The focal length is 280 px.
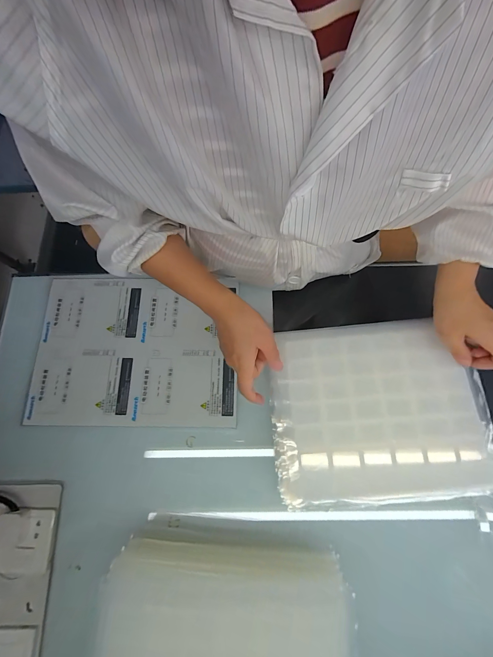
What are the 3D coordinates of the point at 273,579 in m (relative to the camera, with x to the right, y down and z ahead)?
(0.036, 0.328, 0.359)

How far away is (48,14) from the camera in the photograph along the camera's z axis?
13.2cm

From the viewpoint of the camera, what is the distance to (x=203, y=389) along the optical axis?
0.478 meters

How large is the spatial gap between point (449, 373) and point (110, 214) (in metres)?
0.489

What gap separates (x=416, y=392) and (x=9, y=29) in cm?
49.8

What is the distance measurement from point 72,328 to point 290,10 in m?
0.544

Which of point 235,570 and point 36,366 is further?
point 36,366

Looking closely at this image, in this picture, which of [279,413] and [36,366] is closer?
[279,413]

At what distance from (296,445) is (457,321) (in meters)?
0.271

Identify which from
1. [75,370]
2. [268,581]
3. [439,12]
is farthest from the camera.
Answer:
[75,370]

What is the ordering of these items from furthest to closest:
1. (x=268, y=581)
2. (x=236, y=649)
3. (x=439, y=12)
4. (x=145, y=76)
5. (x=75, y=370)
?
(x=75, y=370) → (x=268, y=581) → (x=236, y=649) → (x=145, y=76) → (x=439, y=12)

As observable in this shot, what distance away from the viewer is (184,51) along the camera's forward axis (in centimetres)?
15.3

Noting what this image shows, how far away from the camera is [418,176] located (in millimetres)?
197

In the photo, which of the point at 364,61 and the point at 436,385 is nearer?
the point at 364,61

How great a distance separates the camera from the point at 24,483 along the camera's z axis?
450 mm

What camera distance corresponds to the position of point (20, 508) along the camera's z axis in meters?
0.448

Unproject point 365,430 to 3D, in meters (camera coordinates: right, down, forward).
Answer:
(0.167, 0.142, 0.385)

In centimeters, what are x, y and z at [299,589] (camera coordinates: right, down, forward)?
(6.7, 33.0, 34.8)

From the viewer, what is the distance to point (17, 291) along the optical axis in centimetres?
54.2

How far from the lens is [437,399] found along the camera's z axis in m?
0.390

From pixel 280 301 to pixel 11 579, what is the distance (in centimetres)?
63.7

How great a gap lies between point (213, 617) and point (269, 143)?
0.507 meters

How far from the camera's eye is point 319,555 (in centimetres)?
37.9
